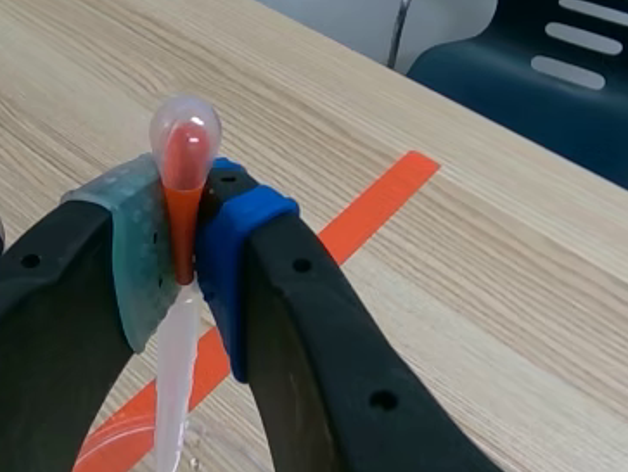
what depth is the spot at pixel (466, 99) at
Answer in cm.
97.1

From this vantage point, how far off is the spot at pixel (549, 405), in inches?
11.8

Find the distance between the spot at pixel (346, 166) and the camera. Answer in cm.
38.2

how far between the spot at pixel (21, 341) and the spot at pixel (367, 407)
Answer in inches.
1.6

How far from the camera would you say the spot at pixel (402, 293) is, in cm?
32.7

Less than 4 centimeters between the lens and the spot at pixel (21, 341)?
No

